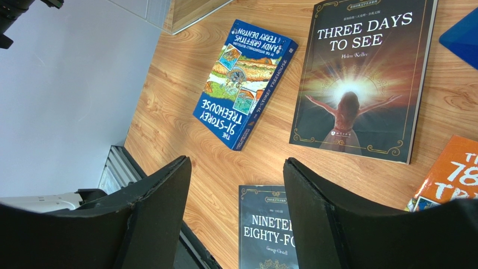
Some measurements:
If the gripper moves left in the camera's view, relative to the dark book located at column 356, row 116 is it heading away from it or toward it?
Answer:
away from it
Putting the dark book located at column 356, row 116 into the spot the blue book located at column 258, row 50 currently occupies means moving it which way in the image, right or left?
Answer:
left
If the camera photo were rotated 360 degrees, which side of the blue book located at column 258, row 50 would the orange book located at column 450, row 183 appear on: right or left?
Answer:
right
If this photo were flipped upside down, would the dark book located at column 356, row 116 appear below the blue book located at column 258, row 50?
Answer:
no
Would telling the robot to swing its gripper rightward in the camera frame send it toward it or away from it, with respect to the orange book located at column 450, row 183?
Answer:
toward it
Judging sizes from this photo as if everything were the same distance away, would you overestimate or underestimate the size of the orange book located at column 450, row 183 relative to the blue book located at column 258, row 50?
Answer:
overestimate
